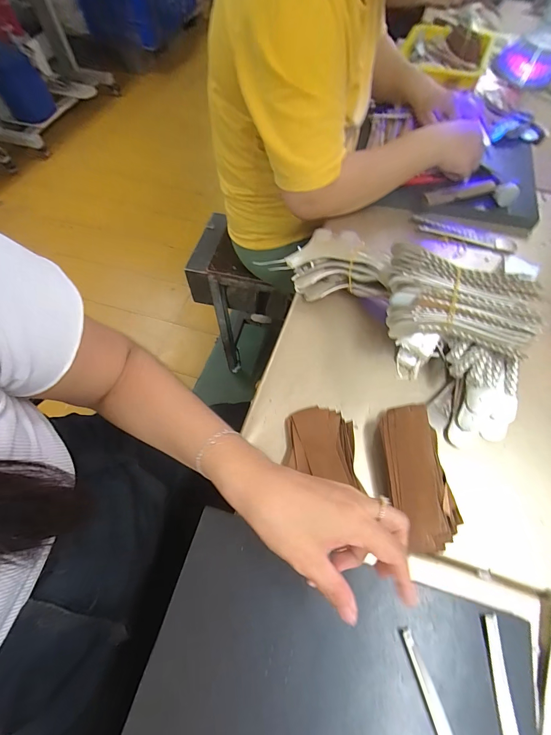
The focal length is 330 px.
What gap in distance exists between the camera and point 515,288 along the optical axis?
0.367 metres

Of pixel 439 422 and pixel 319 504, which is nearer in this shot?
pixel 319 504

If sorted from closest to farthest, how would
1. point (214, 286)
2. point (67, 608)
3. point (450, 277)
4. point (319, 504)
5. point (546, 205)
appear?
1. point (319, 504)
2. point (67, 608)
3. point (450, 277)
4. point (546, 205)
5. point (214, 286)

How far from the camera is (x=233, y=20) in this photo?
0.447 metres

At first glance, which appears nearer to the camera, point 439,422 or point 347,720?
point 347,720

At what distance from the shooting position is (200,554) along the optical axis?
309 mm

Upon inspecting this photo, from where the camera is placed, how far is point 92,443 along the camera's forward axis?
396mm

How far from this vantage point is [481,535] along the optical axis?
1.109ft

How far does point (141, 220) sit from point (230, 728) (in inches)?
72.76

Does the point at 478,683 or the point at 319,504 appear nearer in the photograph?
the point at 319,504

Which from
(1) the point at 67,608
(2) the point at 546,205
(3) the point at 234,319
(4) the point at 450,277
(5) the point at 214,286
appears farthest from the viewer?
(3) the point at 234,319

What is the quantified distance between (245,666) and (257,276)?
0.701 meters

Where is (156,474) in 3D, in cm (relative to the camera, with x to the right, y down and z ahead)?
(-14.8, 13.3, 41.4)

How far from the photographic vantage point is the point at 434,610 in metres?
0.290

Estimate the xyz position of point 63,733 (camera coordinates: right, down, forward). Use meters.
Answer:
(-0.226, 0.390, 0.355)

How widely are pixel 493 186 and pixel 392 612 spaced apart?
1.979 feet

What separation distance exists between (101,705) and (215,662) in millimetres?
206

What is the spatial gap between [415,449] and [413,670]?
0.581ft

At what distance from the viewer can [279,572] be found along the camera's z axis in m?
0.303

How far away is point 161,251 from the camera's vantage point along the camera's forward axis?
159.7cm

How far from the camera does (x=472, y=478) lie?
36.1 centimetres

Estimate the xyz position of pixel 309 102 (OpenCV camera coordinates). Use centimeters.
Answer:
(4.2, -32.6, 41.0)

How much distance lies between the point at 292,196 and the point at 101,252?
1.449m
